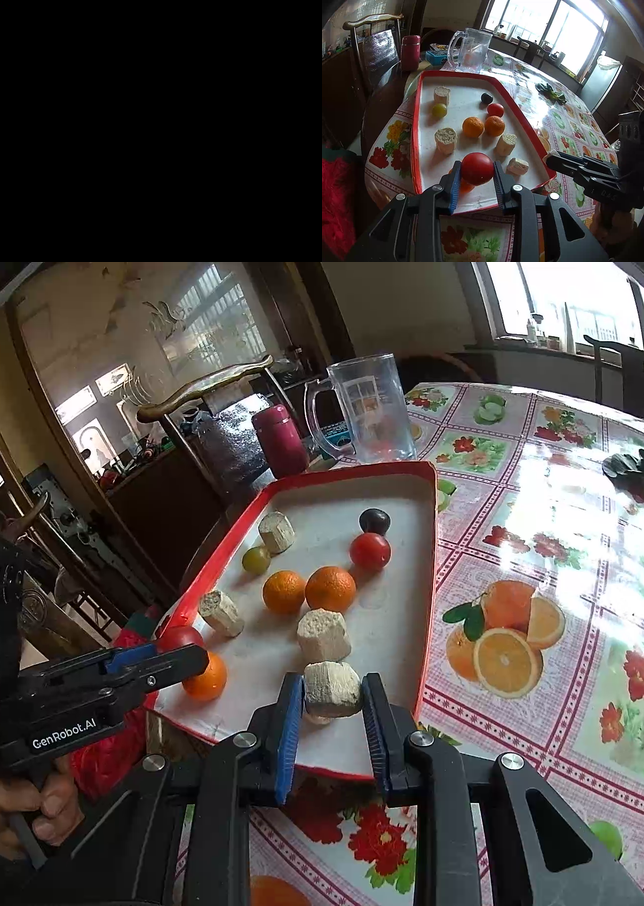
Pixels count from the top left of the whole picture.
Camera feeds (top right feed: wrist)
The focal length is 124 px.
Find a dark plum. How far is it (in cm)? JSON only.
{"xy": [486, 98], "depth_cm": 26.6}
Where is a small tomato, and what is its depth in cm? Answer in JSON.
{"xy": [495, 110], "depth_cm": 23.9}
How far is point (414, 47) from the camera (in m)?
0.30
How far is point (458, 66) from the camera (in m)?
0.33
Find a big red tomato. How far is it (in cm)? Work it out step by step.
Location: (477, 168)
Opposite edges: (460, 169), (493, 169)
Size in pixels = 493 - 460 = 33 px
Physical size ~ 3.0 cm
Distance = focal length * physical size / size in pixels = 124 * 3.0 / 33 = 11.3 cm
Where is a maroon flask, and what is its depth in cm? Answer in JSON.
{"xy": [410, 53], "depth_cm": 30.9}
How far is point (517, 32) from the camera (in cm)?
126.3
